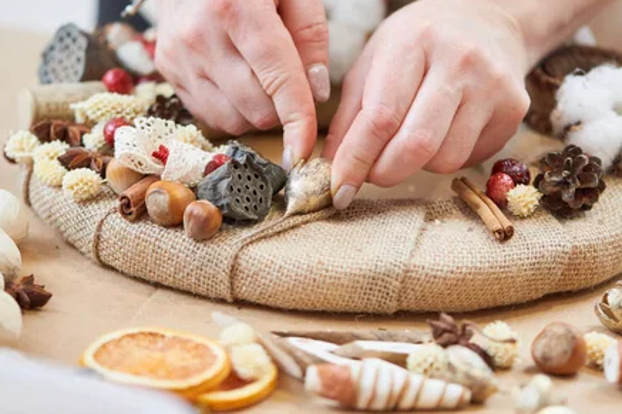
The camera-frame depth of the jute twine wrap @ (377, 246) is 27.4 inches.
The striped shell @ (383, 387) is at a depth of 24.0 inches.
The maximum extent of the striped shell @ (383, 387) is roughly 2.7 inches.
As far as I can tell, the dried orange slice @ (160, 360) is 24.4 inches from the camera.
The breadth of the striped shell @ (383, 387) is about 0.8 inches.
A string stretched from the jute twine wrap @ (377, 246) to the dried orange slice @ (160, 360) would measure 5.1 inches.
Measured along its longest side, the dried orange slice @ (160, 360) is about 2.4 inches.
